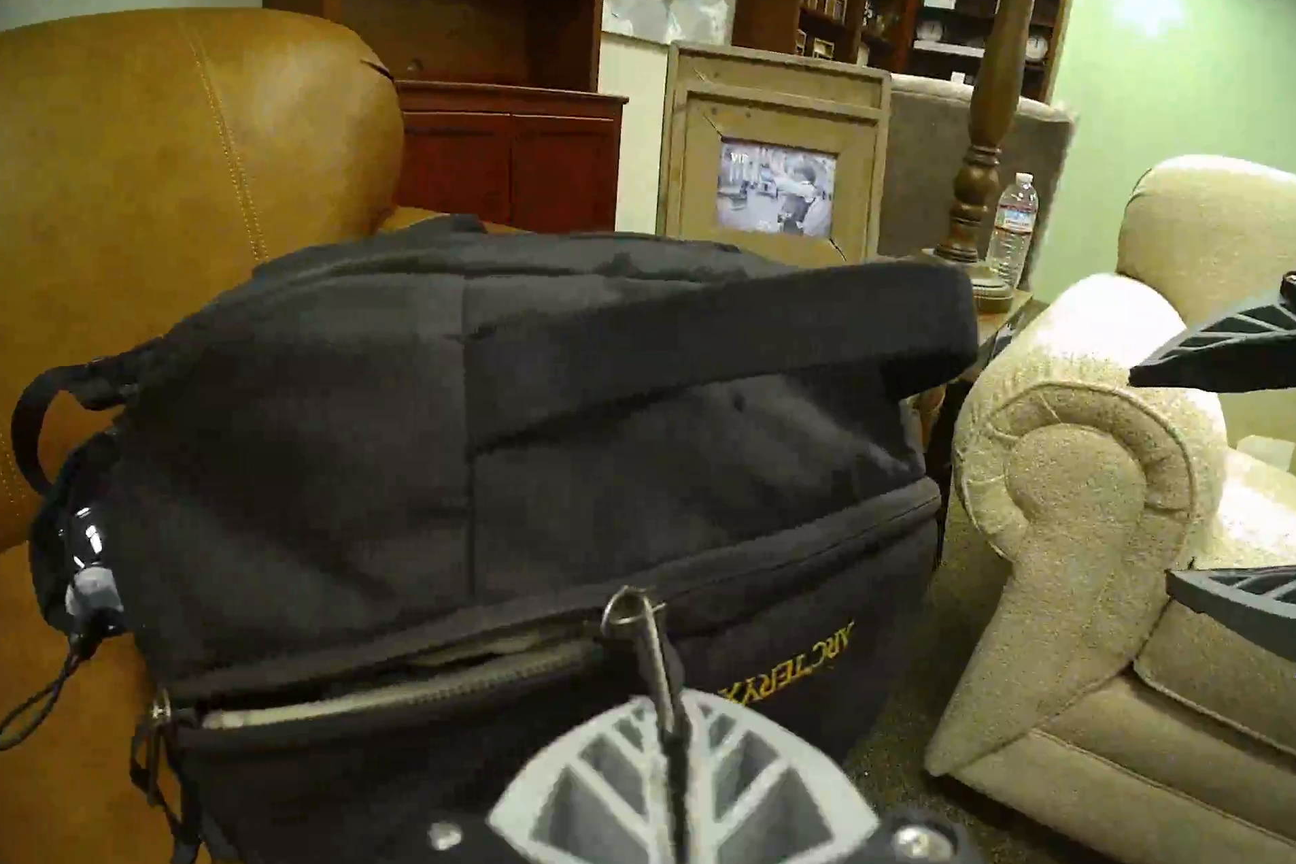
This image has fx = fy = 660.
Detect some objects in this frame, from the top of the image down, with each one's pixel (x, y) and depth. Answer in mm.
wooden picture frame: [723, 105]; 825 mm
plastic water bottle: [1010, 242]; 1041 mm

